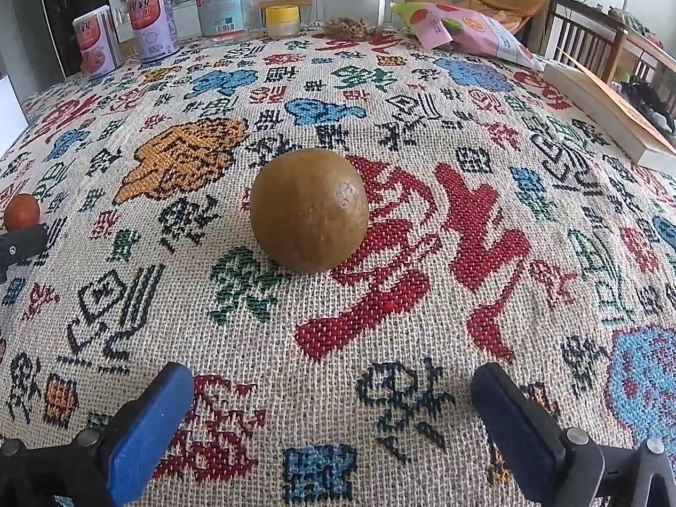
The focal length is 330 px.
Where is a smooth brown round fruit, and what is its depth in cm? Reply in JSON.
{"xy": [309, 210], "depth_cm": 11.1}
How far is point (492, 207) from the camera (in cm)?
16.2
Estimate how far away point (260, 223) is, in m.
0.119
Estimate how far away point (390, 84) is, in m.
0.252
